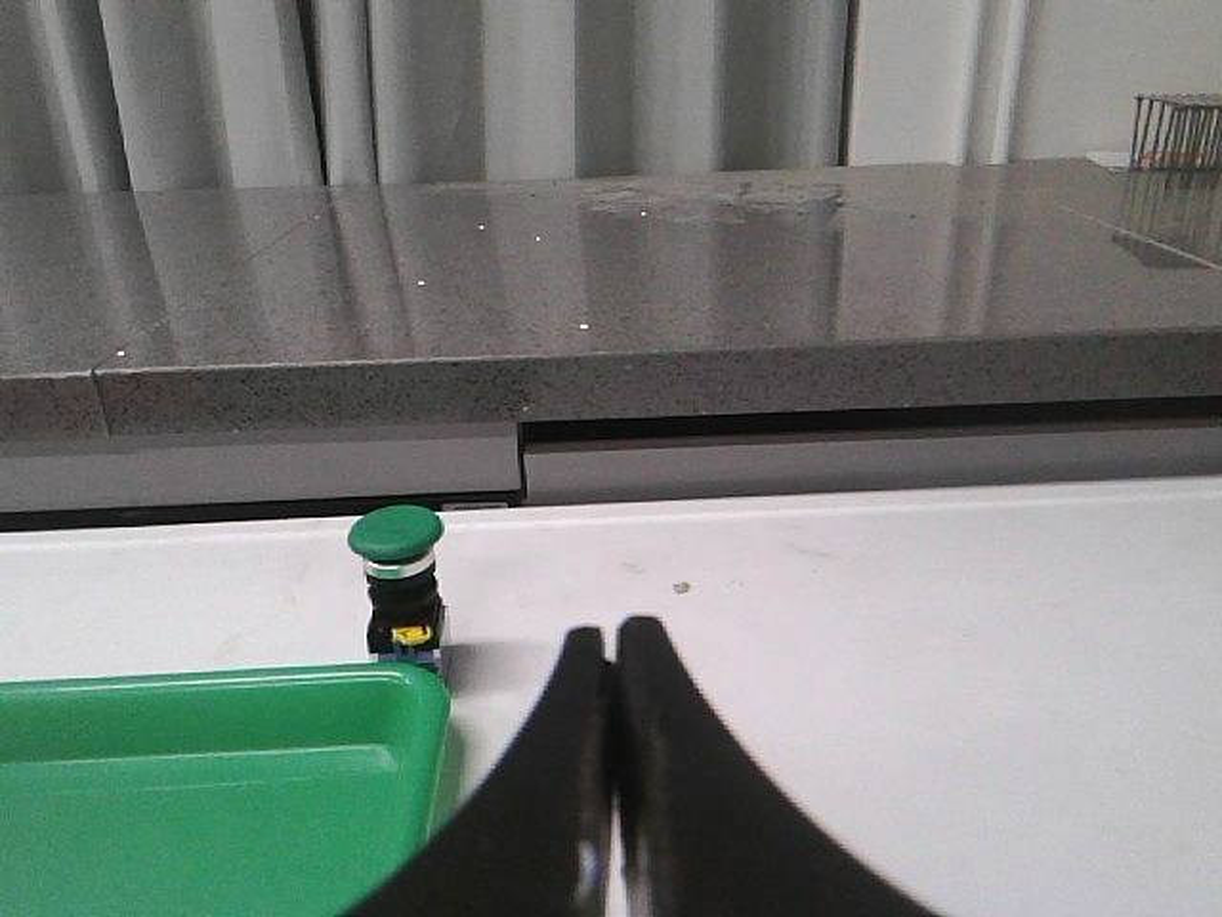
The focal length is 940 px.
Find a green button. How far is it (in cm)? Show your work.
Position in the image: (392, 533)
Edges: (348, 540), (442, 527)
Size in the image = √((442 - 348)² + (540 - 527)²) = 95 px
Actual size ≈ 3.8 cm
Depth = focal length · actual size / size in the image = 940 · 3.8 / 95 = 37.6 cm
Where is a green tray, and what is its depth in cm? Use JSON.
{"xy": [270, 791], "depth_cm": 36.1}
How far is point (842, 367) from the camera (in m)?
0.518
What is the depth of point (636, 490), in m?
0.564
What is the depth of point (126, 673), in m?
0.431
